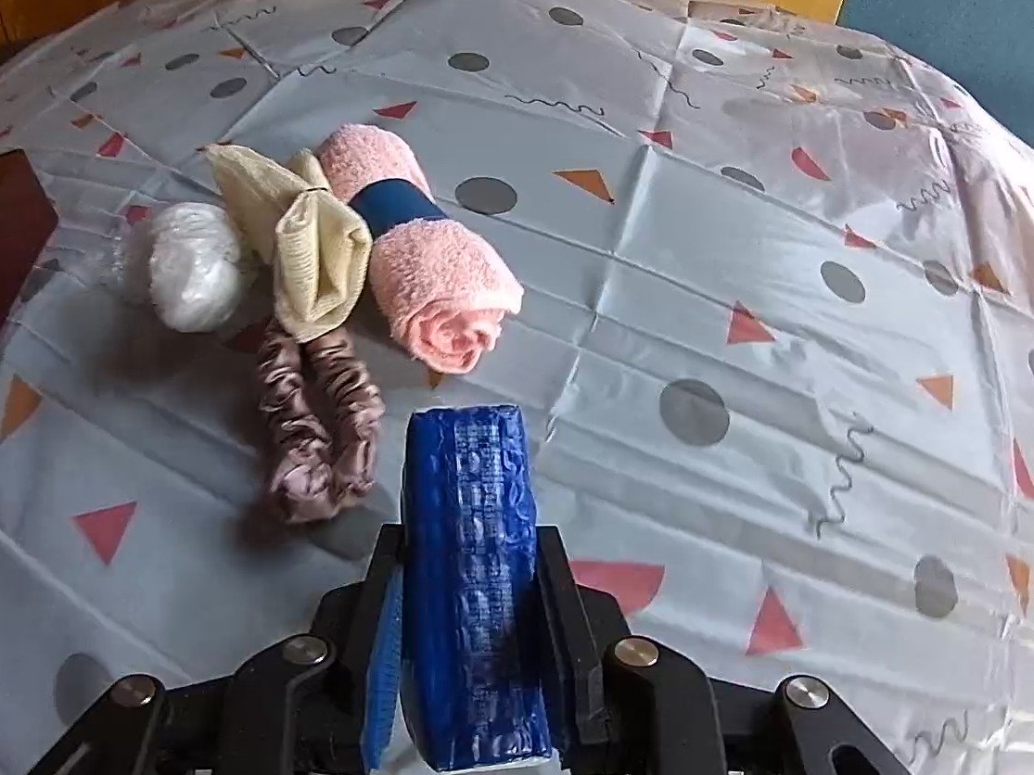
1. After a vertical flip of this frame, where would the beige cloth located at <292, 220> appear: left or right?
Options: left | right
left
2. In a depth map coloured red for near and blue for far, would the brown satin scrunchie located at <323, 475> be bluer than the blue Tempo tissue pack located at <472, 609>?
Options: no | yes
yes
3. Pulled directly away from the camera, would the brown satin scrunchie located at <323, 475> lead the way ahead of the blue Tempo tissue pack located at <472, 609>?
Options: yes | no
yes
